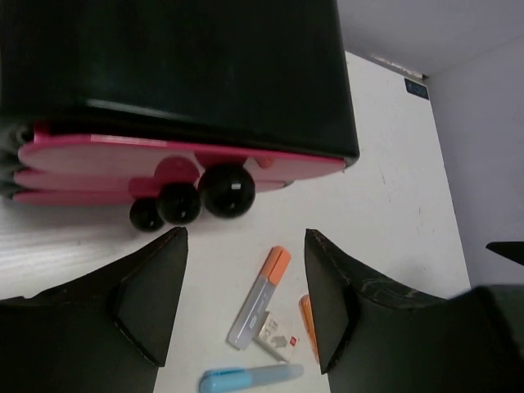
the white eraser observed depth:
34cm
